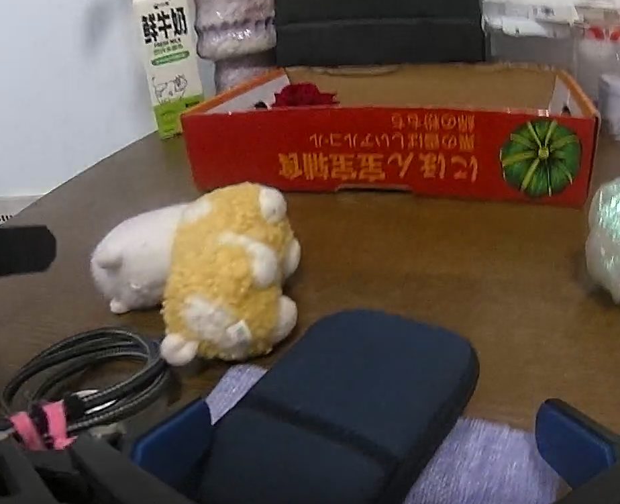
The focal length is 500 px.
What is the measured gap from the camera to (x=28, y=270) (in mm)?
171

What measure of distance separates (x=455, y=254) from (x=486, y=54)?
0.337m

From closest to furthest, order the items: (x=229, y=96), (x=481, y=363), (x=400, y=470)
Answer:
(x=400, y=470) < (x=481, y=363) < (x=229, y=96)

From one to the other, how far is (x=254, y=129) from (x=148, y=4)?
338mm

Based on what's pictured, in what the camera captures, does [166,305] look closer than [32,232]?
No

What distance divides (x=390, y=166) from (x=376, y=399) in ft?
0.770

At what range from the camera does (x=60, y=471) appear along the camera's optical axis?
0.076m

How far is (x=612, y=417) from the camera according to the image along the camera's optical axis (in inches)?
6.36

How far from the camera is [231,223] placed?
0.233 metres

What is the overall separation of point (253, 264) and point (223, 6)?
19.30 inches

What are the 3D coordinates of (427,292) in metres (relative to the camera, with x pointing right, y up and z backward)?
(0.061, -0.021, -0.255)

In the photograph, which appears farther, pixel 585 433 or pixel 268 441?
pixel 268 441

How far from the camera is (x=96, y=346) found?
0.233 m

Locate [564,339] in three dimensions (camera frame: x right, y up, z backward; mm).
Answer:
(117, -40, -207)

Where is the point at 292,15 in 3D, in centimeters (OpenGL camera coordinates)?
(-2.8, 29.2, -56.8)

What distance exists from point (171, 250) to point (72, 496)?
17.2cm

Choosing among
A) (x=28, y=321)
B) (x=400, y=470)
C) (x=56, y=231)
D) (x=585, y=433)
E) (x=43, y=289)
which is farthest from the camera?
(x=56, y=231)

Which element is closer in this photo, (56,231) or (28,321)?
(28,321)

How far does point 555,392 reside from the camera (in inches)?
7.08

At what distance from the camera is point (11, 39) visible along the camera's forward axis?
0.879m

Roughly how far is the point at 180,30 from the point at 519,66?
1.371 ft

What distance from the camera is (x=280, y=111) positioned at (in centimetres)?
36.3

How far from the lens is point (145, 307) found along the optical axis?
27.3cm
